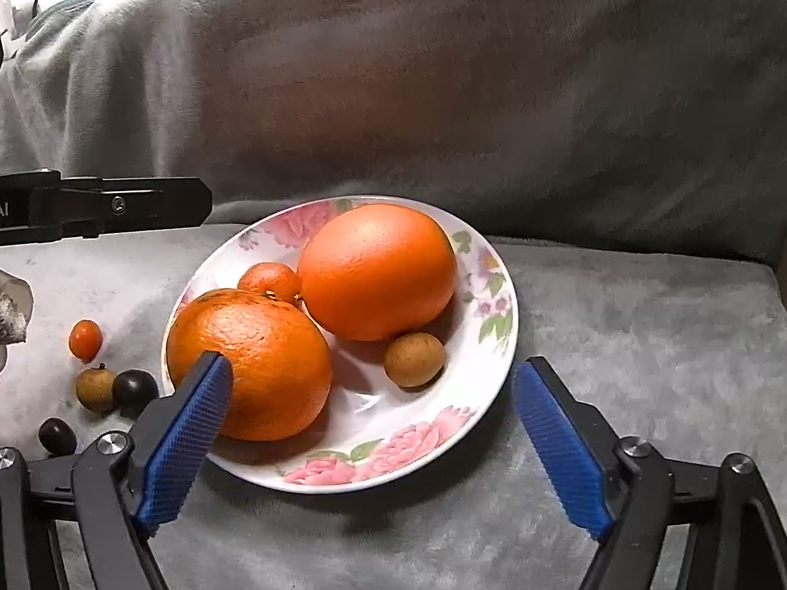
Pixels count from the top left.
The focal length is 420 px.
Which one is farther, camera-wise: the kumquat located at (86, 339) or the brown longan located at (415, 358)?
I think the kumquat.
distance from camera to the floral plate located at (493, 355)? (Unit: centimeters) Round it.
Maybe 17 cm.
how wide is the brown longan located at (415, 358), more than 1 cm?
Yep.
